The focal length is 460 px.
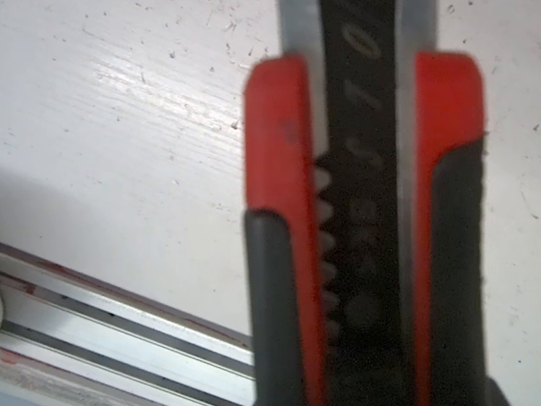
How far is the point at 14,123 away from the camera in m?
0.27

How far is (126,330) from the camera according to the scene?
31.1 cm

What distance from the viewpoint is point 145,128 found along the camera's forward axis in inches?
9.89

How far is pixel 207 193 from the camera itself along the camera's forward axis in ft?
0.85

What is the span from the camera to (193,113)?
24.1 centimetres

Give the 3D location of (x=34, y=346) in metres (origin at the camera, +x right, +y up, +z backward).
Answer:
(-0.132, -0.075, -0.327)

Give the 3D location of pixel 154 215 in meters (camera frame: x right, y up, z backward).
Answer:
(-0.058, -0.004, -0.272)

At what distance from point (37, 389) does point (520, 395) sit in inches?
11.61

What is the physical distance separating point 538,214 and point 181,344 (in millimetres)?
218

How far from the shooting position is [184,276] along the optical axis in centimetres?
28.4

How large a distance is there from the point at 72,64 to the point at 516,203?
0.23 meters

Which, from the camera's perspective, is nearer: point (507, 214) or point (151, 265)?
point (507, 214)

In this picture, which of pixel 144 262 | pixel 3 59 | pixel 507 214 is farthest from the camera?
pixel 144 262

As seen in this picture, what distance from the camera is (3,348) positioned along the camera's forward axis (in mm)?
332

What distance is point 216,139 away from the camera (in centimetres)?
24.5

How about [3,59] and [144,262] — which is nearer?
[3,59]

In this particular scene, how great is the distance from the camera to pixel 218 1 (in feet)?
0.71

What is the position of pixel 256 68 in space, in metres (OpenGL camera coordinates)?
(-0.001, 0.016, -0.058)

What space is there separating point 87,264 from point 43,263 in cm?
2.5

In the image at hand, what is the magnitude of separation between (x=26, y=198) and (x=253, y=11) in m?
0.16

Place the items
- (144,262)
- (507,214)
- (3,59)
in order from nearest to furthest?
(507,214)
(3,59)
(144,262)
